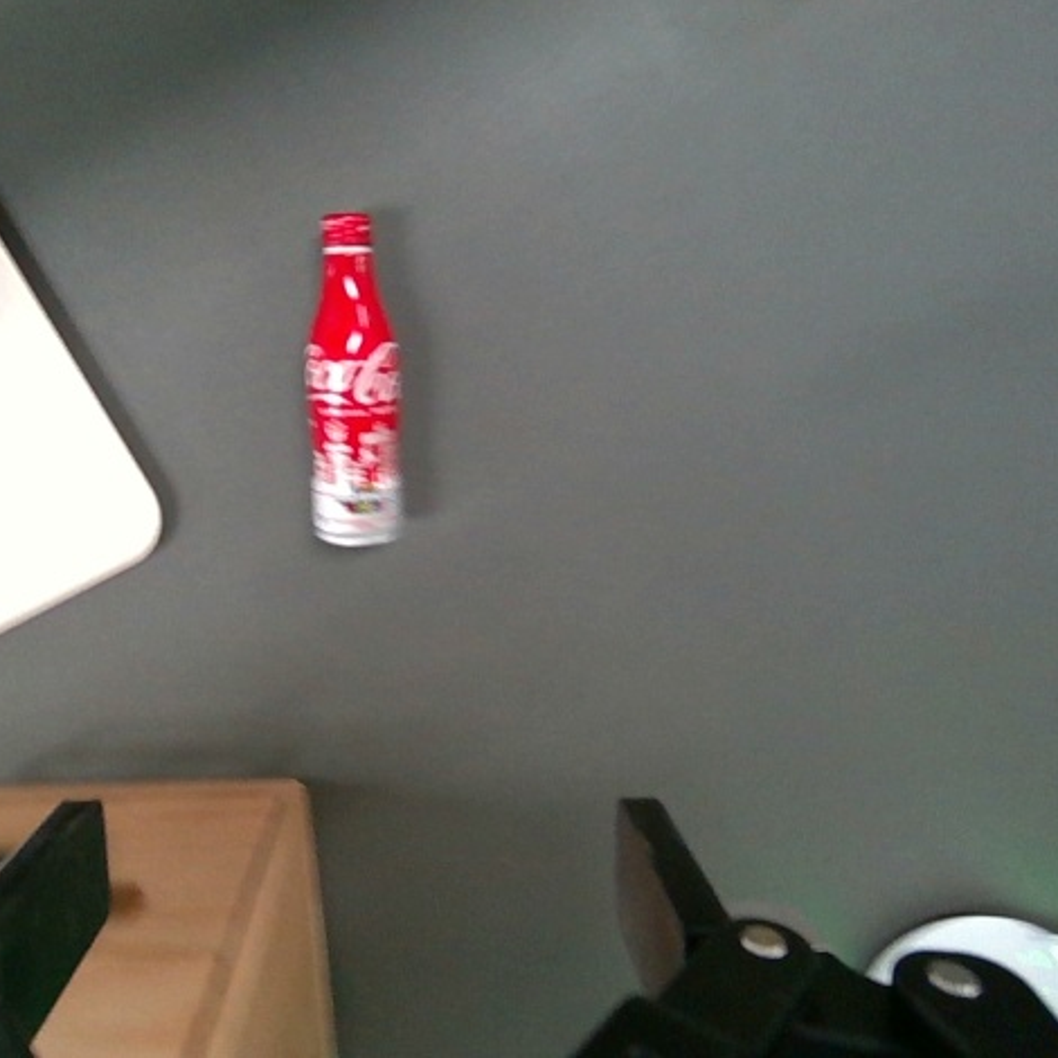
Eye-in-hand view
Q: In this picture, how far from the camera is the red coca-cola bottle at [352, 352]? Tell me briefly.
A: Around 48.6 centimetres.
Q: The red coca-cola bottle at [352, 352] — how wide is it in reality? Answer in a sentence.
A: That'd be about 5.3 centimetres.
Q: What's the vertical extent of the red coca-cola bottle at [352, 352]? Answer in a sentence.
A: It stands 4.4 centimetres high.
